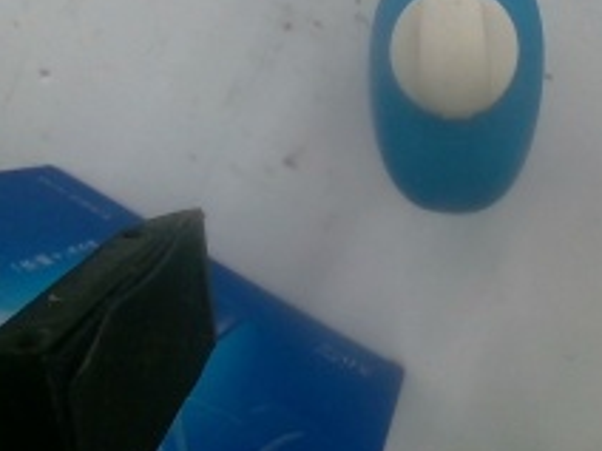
3D distance between the blue carton at pixel x=237, y=378 and the blue bottle at pixel x=458, y=80 - 0.182m
nearer the camera, the point at x=438, y=321 or the blue bottle at pixel x=458, y=80 - the blue bottle at pixel x=458, y=80
the blue carton at pixel x=237, y=378 depth value - 0.283m
the point at x=132, y=188 depth (from camera) - 0.388m
measured depth of the point at x=433, y=55 - 0.146m
greater camera distance (the point at x=106, y=114, the point at x=418, y=154) - the point at x=106, y=114
straight-line distance the point at x=132, y=188 to the point at x=350, y=273 - 0.140m
est. distance the point at x=24, y=202 to the point at x=433, y=55 - 0.261m
